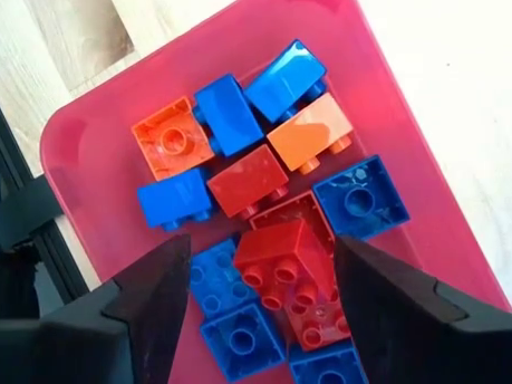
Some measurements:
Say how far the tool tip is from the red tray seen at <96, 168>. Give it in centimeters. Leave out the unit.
9.6
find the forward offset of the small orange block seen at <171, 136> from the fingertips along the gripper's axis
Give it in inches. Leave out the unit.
2.6
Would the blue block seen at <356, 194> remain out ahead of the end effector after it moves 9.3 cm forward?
No.
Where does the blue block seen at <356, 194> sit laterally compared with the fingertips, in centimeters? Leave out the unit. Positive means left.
-4.5
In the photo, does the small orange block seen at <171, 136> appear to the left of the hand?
Yes.
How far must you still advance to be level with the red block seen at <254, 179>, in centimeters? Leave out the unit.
5.1
